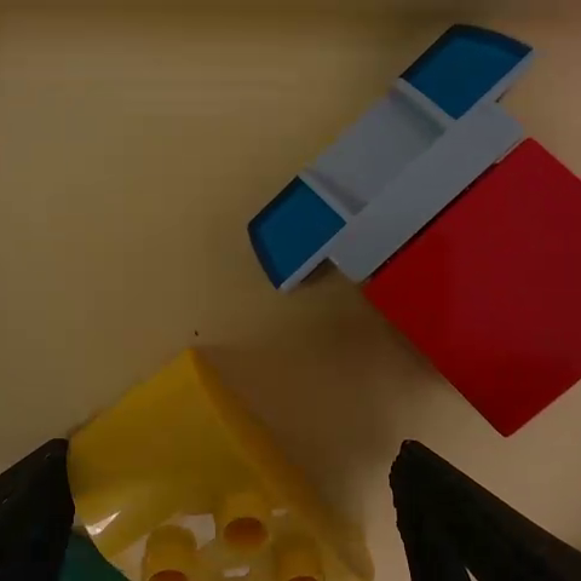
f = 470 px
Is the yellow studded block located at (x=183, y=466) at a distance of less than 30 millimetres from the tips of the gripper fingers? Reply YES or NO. YES
